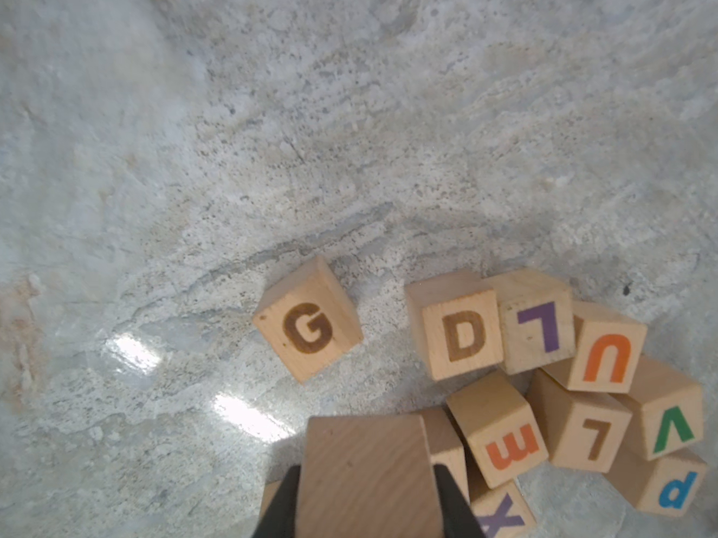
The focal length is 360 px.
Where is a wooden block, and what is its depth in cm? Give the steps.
Pixel: (367, 532)
Endpoints: (297, 503), (439, 503)
Apparent size = 439 − 297 = 142 px
True size ≈ 2.8 cm
Depth = focal length × true size ÷ apparent size = 360 × 2.8 ÷ 142 = 7.1 cm
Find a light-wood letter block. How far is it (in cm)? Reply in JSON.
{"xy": [453, 311], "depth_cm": 13.7}
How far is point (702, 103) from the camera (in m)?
0.162
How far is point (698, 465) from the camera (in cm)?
17.3
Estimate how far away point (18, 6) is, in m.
0.124
